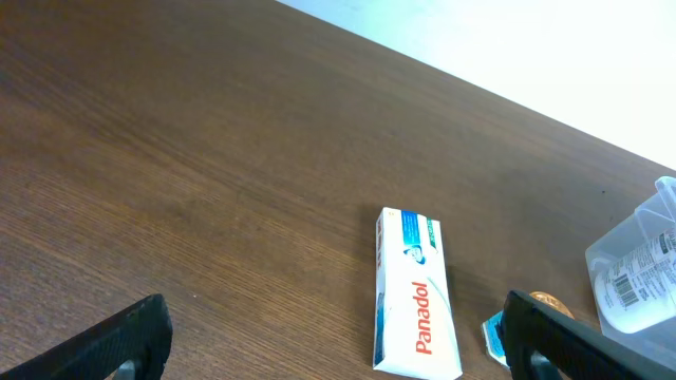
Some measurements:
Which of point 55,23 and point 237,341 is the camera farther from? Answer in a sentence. It's point 55,23.
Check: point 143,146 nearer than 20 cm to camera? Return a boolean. False
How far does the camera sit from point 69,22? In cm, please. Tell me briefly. Somewhere near 37.8 cm.
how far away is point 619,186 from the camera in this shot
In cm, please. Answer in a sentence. It's roughly 47.2 cm from the lens.
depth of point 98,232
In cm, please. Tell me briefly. Roughly 23.0 cm from the viewpoint.
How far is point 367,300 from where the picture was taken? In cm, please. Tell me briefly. Close to 25.1 cm.
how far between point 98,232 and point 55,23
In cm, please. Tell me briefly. Around 29.3 cm, point to point.
